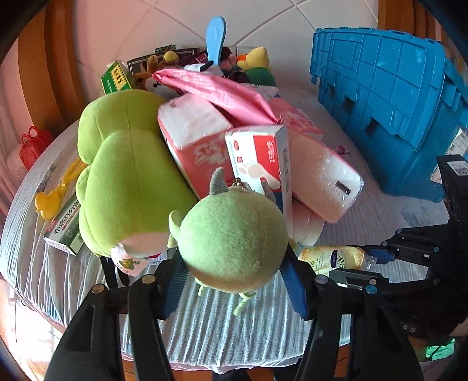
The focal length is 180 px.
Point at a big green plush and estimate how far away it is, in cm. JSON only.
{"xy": [129, 181], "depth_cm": 12.3}
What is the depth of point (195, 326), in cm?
14.3
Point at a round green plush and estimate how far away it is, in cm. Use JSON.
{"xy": [232, 243], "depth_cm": 7.9}
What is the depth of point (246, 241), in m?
0.080
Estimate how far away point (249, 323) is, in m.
0.147
